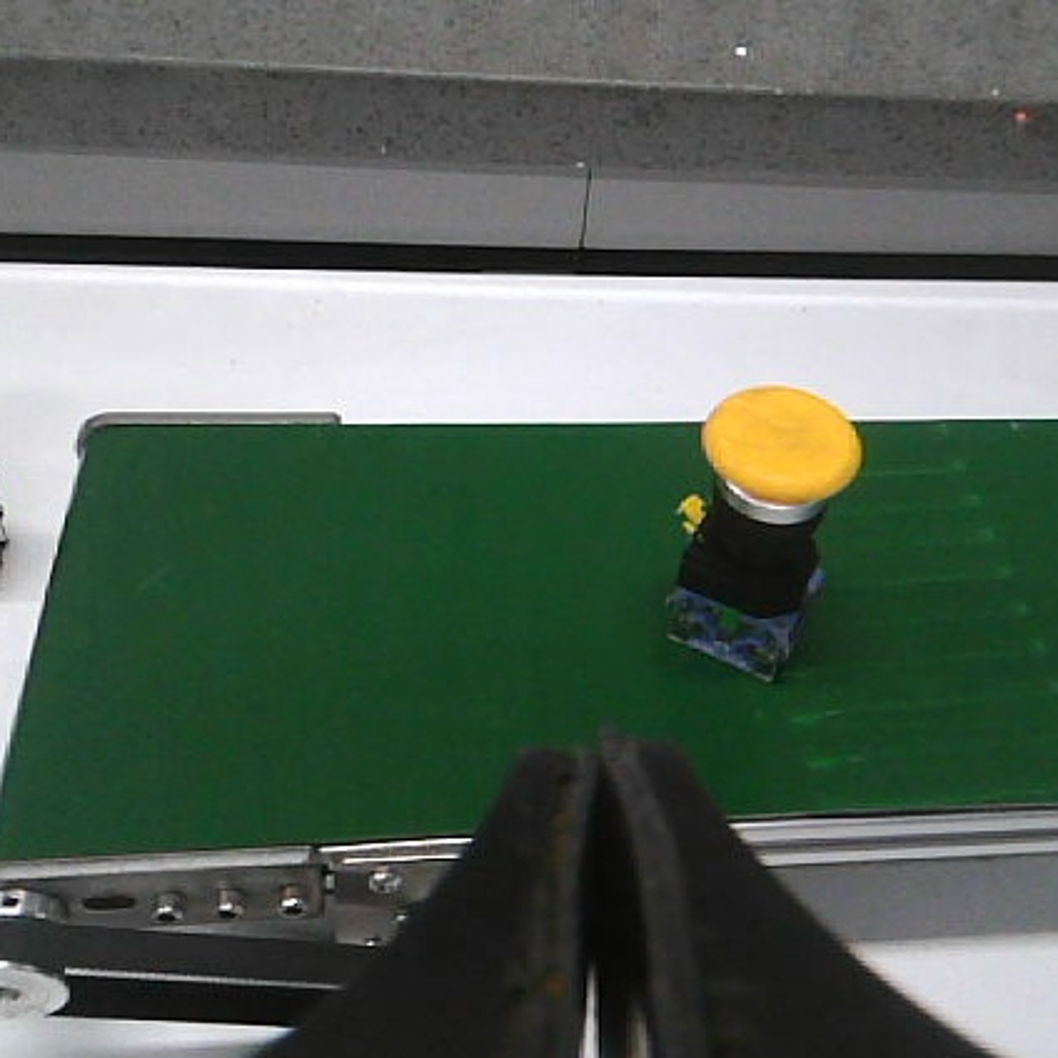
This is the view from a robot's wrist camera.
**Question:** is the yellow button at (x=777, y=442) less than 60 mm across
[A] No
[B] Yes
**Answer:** B

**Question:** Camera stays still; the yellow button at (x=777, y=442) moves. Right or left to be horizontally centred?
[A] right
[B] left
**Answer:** B

